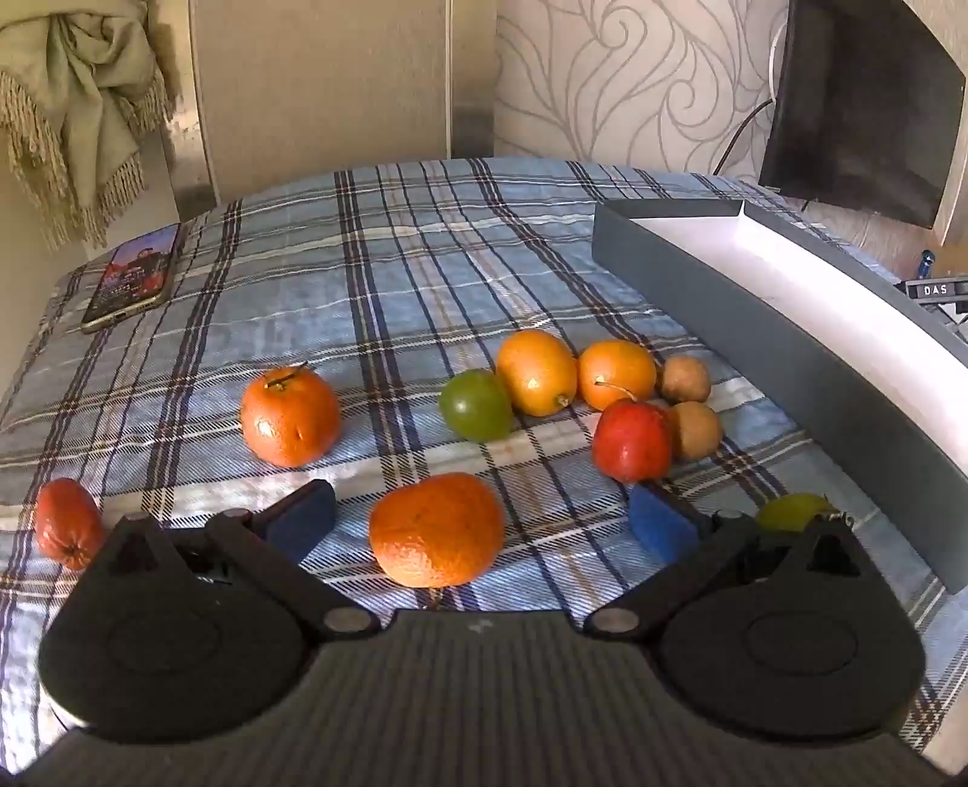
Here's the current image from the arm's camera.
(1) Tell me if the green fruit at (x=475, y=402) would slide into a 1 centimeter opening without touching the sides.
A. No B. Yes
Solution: A. No
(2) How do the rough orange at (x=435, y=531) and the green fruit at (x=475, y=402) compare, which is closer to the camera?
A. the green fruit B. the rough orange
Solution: B. the rough orange
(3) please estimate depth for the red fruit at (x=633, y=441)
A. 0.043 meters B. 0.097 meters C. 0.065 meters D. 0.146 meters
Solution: D. 0.146 meters
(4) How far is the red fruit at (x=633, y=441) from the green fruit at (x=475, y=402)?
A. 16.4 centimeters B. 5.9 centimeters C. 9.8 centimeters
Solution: B. 5.9 centimeters
